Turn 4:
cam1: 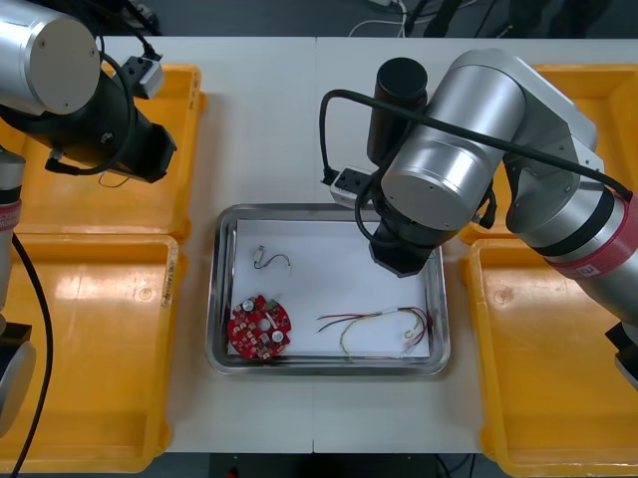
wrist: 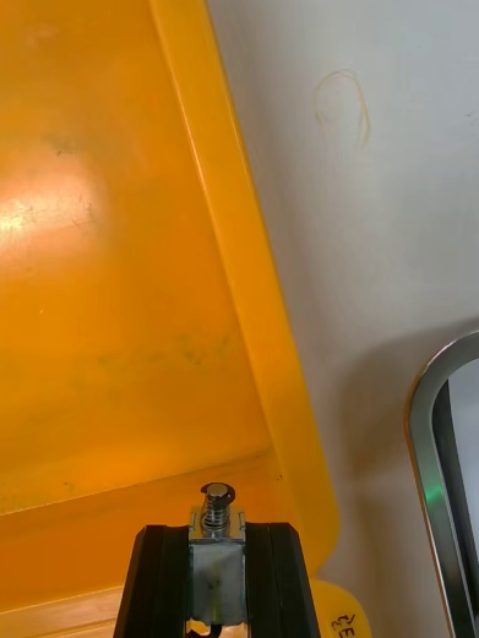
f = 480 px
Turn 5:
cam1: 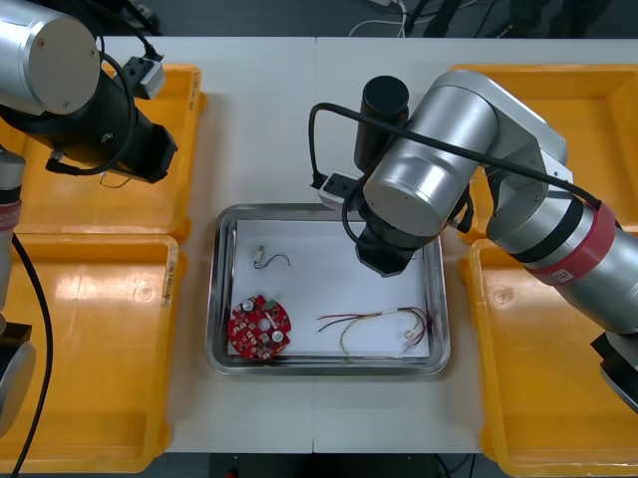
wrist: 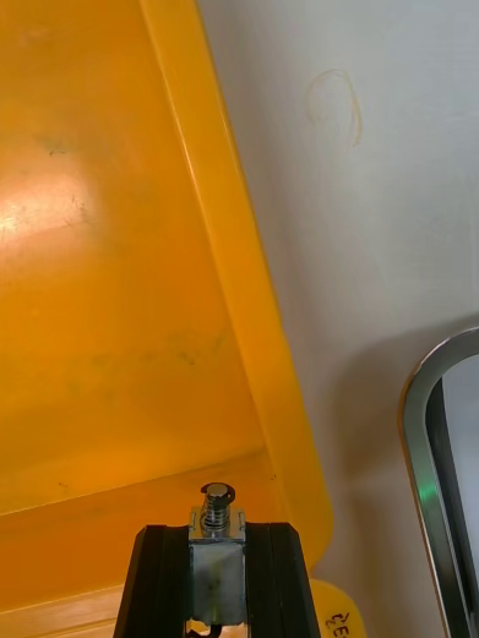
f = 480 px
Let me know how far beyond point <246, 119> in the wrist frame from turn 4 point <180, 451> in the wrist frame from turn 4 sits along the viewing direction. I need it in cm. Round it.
Close to 3 cm.
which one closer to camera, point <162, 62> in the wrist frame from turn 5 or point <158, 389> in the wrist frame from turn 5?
Point <162, 62> in the wrist frame from turn 5 is the nearer one.
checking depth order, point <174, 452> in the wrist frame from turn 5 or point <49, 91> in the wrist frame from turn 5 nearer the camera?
Point <49, 91> in the wrist frame from turn 5.
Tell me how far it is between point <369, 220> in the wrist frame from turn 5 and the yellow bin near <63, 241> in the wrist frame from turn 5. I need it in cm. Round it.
roughly 14 cm
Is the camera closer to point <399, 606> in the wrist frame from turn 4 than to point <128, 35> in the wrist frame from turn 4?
No
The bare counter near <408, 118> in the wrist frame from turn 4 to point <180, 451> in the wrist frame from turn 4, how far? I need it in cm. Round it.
About 19 cm.
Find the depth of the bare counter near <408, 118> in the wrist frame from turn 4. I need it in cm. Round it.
About 21 cm.
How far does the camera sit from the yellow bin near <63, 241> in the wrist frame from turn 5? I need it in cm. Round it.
I'd estimate 22 cm.
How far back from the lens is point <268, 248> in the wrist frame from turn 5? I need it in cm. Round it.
22 cm or so.
